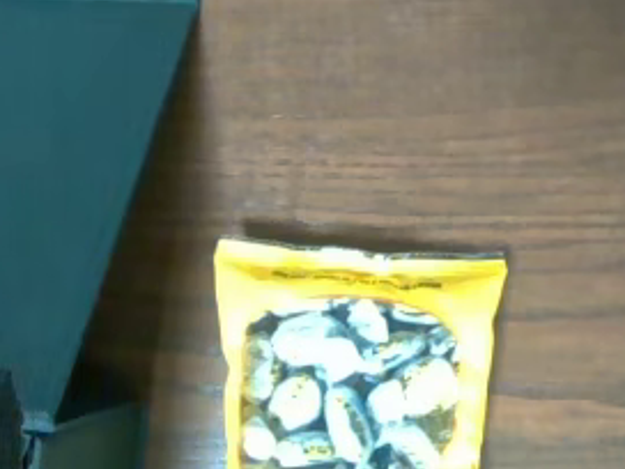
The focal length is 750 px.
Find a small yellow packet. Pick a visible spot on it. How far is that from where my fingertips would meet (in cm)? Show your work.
Where the fingertips would meet: at (370, 422), depth ≈ 9.5 cm
Small yellow packet: at (357, 327), depth ≈ 27.1 cm
Forward = object depth − fingertip depth = 27.1 − 9.5 = 17.6 cm
Right of the fingertips ≈ -0.5 cm
Down from the fingertips ≈ 3.0 cm
Distance = √(forward² + right² + down²) = √(17.6² + (-0.5)² + 3.0²) = 17.9 cm
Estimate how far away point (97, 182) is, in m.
0.270
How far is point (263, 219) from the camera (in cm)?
30.8
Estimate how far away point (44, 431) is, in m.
0.217
